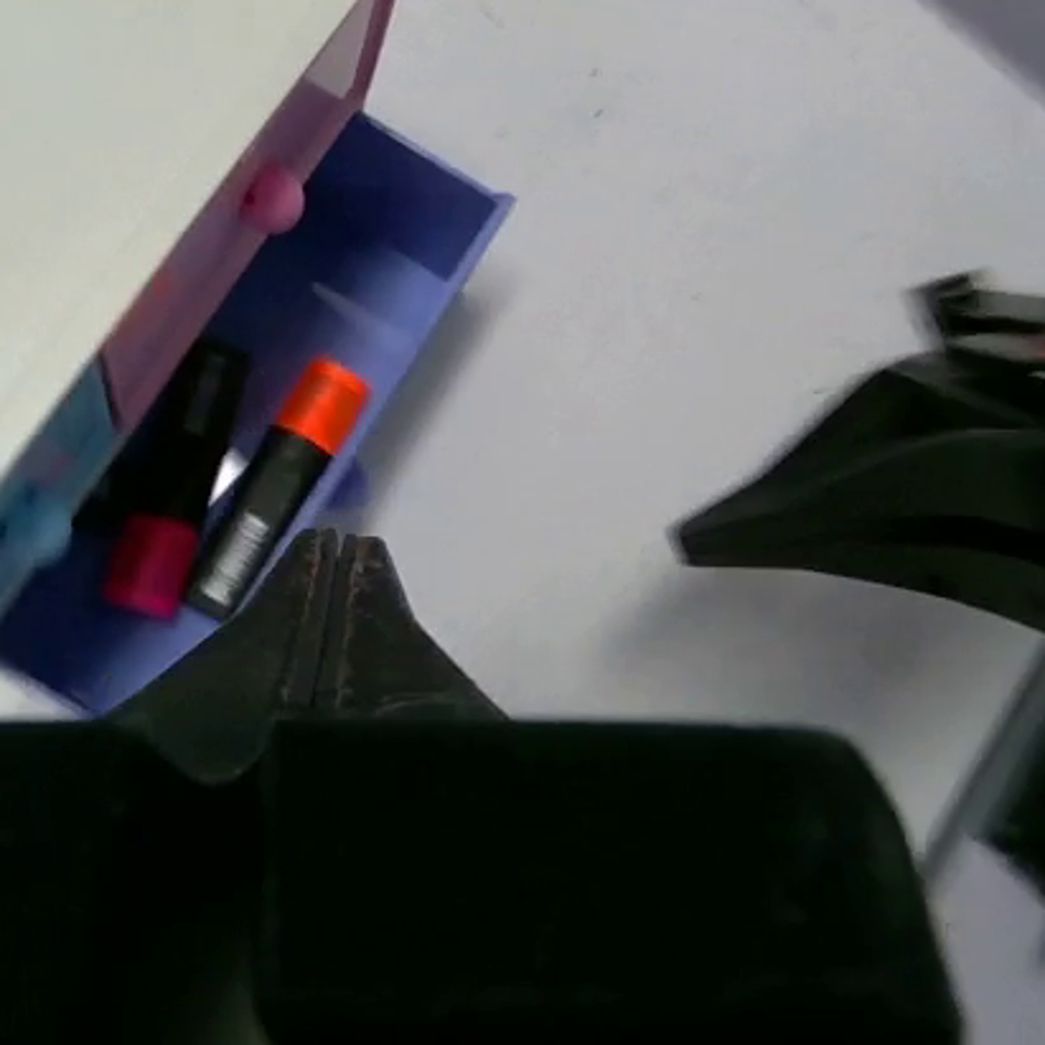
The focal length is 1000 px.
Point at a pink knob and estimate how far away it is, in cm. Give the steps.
Pixel: (275, 204)
Opposite edges: (261, 230), (291, 171)
Size in the image = √((291 - 261)² + (230 - 171)²) = 66 px
Physical size ≈ 1.9 cm
Distance from the camera = focal length × physical size / size in the image = 1000 × 1.9 / 66 = 28.8 cm
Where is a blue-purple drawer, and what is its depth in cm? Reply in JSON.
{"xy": [354, 288], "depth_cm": 41.5}
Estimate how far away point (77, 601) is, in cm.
36.2
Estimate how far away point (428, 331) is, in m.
0.350
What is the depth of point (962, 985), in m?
0.029
